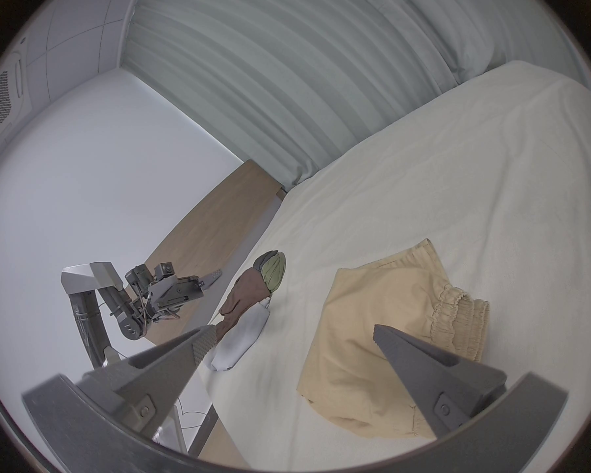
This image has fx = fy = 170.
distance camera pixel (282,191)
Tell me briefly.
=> The camera depth at pixel (282,191) is 60.3 inches.
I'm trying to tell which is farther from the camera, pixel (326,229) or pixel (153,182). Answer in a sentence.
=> Between pixel (326,229) and pixel (153,182), the object deeper in the scene is pixel (153,182).
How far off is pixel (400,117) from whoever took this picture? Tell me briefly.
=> Looking through the camera, pixel (400,117) is about 31.3 inches away.
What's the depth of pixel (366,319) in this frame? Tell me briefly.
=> Pixel (366,319) appears at a camera distance of 8.8 inches.
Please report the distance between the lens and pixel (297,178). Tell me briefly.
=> Pixel (297,178) lies at roughly 55.4 inches from the camera.
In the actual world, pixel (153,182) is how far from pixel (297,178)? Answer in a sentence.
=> A string stretched from pixel (153,182) to pixel (297,178) would measure 43.8 inches.
